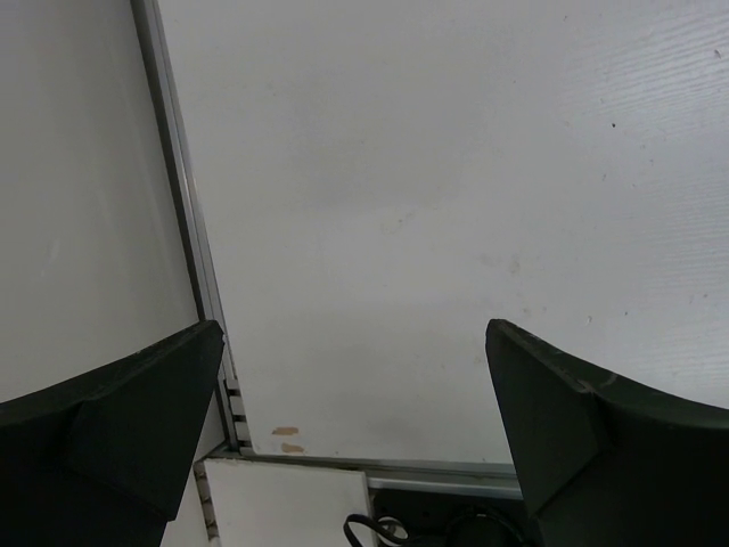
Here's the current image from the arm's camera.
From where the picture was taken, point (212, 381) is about 5.6 in away.
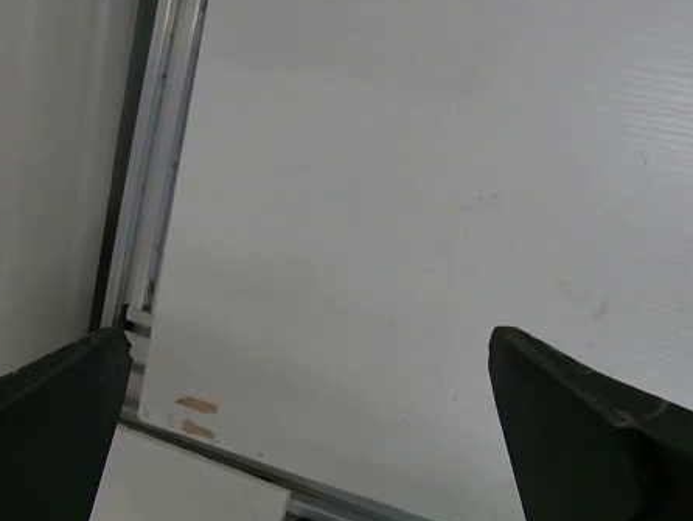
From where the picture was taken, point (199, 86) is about 15.8 in away.
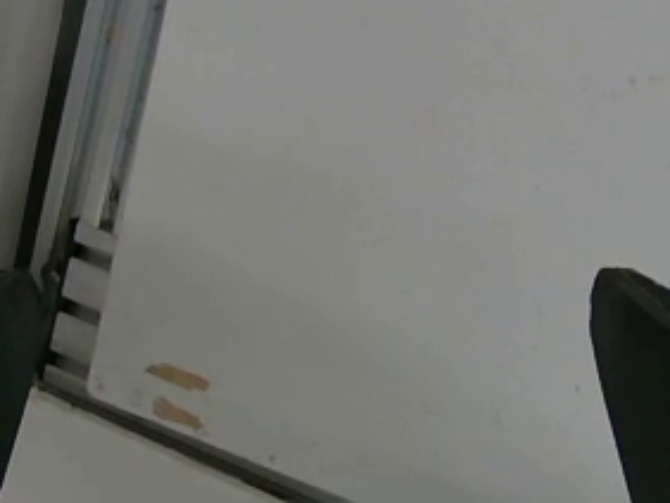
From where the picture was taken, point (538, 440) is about 15.4 in away.
